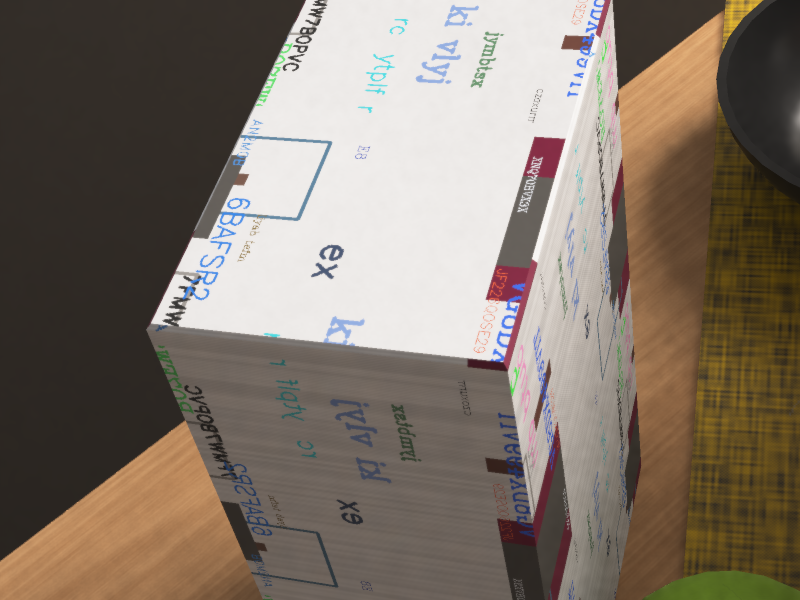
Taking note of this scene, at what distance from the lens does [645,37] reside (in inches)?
36.42

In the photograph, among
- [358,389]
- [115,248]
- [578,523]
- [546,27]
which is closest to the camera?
[358,389]

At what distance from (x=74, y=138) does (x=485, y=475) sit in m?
0.447

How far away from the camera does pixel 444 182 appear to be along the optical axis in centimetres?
26.2

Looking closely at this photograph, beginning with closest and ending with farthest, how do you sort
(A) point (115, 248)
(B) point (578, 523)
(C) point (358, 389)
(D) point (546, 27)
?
1. (C) point (358, 389)
2. (D) point (546, 27)
3. (B) point (578, 523)
4. (A) point (115, 248)

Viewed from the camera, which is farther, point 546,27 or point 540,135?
point 546,27

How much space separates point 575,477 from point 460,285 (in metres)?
0.076

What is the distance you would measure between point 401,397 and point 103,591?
0.194m

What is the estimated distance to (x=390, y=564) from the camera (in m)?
0.289

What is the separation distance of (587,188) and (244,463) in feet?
0.274

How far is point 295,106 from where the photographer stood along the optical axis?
0.282 metres

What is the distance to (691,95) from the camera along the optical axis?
0.506 m

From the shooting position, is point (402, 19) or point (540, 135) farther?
point (402, 19)

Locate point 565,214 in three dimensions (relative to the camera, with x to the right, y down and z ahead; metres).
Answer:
(0.030, -0.015, 0.267)

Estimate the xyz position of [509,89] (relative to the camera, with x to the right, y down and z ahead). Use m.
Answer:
(0.020, -0.039, 0.276)

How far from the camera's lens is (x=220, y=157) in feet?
2.391

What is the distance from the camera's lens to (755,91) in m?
0.473

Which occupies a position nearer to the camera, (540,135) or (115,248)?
(540,135)

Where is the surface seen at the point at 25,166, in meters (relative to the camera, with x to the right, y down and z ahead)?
(-0.164, -0.058, 0.652)

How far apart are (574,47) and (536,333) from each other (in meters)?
0.062

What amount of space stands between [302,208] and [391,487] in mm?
53

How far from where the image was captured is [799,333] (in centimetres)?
42.9

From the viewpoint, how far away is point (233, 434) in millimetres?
268
